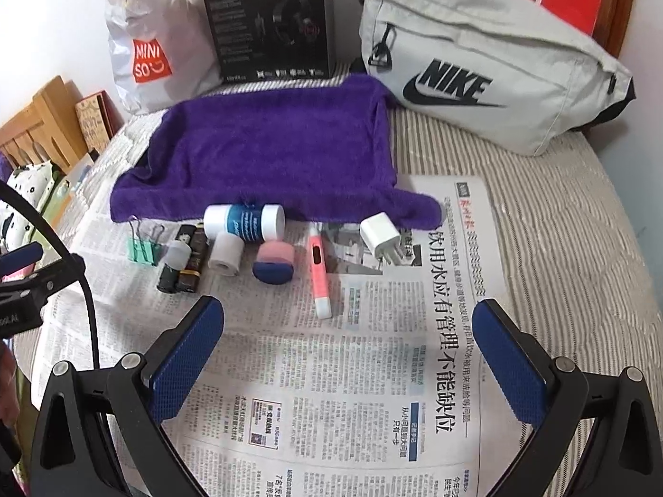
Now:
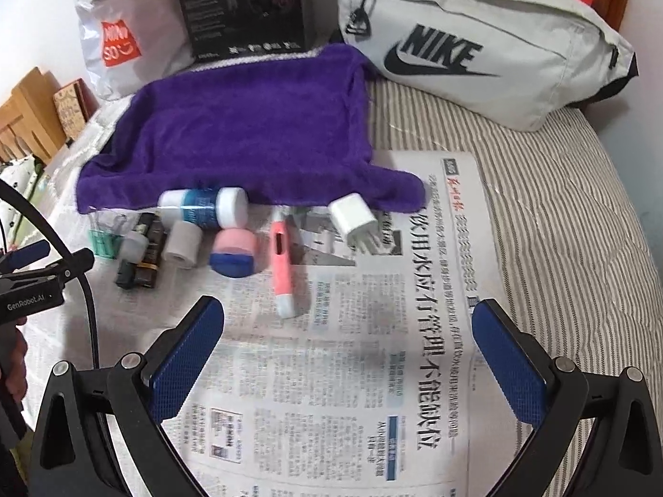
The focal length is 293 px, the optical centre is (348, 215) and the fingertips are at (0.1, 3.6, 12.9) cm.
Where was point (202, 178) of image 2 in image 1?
[242, 195]
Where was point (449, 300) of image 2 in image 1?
[462, 304]
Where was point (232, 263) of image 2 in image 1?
[273, 271]
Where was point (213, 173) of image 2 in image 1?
[251, 191]
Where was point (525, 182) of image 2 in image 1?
[528, 202]
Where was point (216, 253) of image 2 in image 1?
[259, 262]
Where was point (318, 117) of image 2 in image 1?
[345, 142]
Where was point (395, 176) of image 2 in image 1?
[415, 198]
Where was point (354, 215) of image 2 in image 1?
[382, 231]
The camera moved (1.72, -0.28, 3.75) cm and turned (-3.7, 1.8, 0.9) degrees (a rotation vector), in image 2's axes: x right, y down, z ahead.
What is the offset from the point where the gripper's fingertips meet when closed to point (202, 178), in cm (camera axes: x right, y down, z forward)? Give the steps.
Same point in image 1: (242, 195)
Lens distortion: too large to triangulate
Depth by eye ~ 23.1 cm
Right of the camera ~ -12.8 cm
Down from the camera ~ -3.2 cm
Offset = (right, down, depth) - fingertips = (-12.8, -3.2, 23.1) - (0.1, 3.6, 12.9) = (-12.9, -6.8, 10.2) cm
Between the fingers? no
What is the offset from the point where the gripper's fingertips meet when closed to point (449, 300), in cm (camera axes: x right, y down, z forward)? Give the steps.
Same point in image 1: (462, 304)
Lens distortion: too large to triangulate
Depth by eye ~ 20.0 cm
Right of the camera ~ 7.4 cm
Down from the camera ~ 6.3 cm
Offset = (right, down, depth) - fingertips = (7.4, 6.3, 20.0) - (0.1, 3.6, 12.9) = (7.3, 2.7, 7.1) cm
Between the fingers? no
